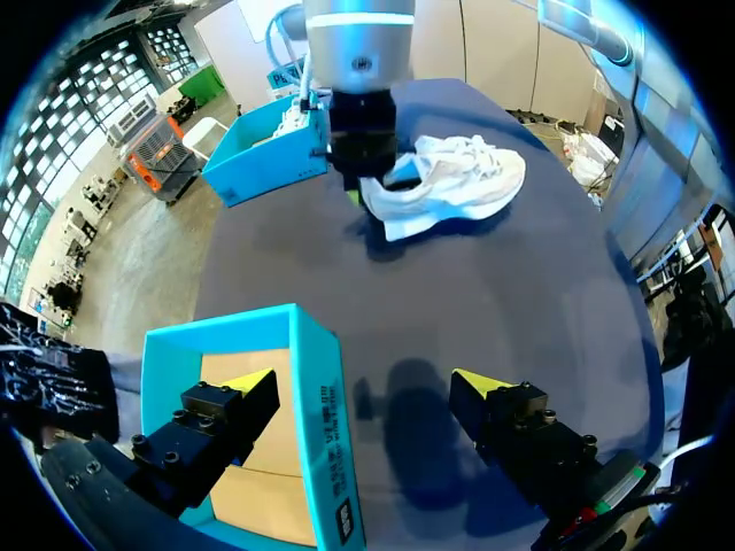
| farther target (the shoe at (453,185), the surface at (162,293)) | the surface at (162,293) |
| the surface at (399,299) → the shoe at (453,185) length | 19.3cm |
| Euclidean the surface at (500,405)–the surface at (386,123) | 26.2cm |
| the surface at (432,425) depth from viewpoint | 27.6cm |
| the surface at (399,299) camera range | 37.0cm |
